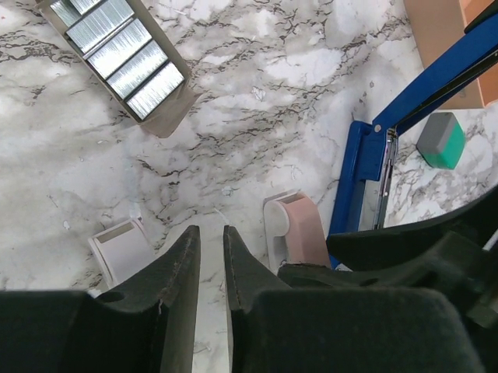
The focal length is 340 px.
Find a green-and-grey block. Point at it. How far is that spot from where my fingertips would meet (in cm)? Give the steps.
Where the fingertips would meet: pixel (211, 233), depth ≈ 14.9 cm
Green-and-grey block: pixel (441, 143), depth ≈ 32.0 cm
Ahead = object depth - fingertip depth = 32.0 - 14.9 = 17.1 cm
Right of the fingertips ≈ 21.2 cm
Down from the fingertips ≈ -6.4 cm
Straight-line distance = √(ahead² + right² + down²) = √(17.1² + 21.2² + (-6.4)²) = 28.0 cm
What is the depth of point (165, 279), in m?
0.087
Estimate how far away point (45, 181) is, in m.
0.167
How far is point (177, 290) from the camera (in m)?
0.079
